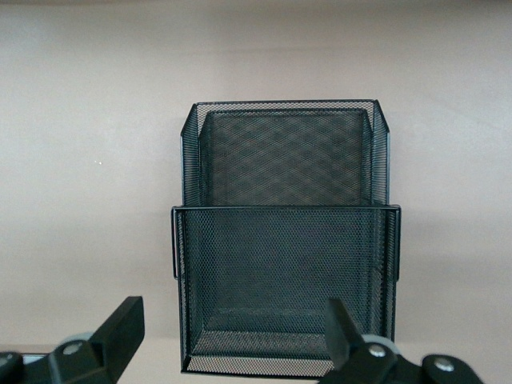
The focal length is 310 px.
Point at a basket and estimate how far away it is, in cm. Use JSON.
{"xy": [286, 226], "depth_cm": 48.5}
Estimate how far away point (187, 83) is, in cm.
49.1
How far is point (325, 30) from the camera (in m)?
0.47
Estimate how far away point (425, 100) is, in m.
0.47
